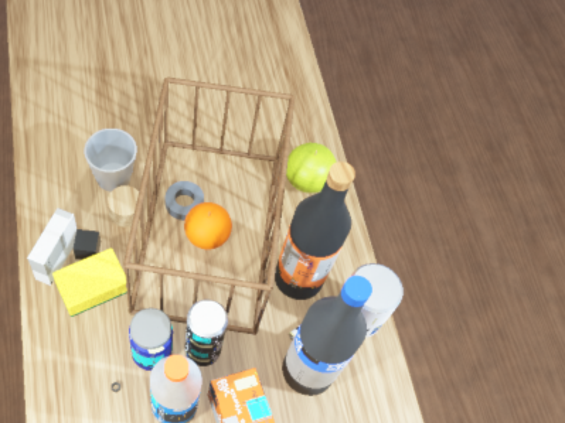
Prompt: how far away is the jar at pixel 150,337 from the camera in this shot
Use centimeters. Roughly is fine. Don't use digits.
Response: ninety-four centimetres

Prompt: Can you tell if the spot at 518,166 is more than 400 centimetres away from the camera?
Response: no

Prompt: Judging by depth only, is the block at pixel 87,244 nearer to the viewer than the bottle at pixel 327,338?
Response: no

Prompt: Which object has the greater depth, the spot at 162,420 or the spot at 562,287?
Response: the spot at 562,287

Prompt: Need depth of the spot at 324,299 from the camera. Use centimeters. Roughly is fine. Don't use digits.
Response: ninety centimetres

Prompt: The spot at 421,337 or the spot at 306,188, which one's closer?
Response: the spot at 306,188

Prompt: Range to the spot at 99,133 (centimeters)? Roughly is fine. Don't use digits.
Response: one hundred twelve centimetres

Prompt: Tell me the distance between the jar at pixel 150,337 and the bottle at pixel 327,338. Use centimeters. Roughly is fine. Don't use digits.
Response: twenty-three centimetres

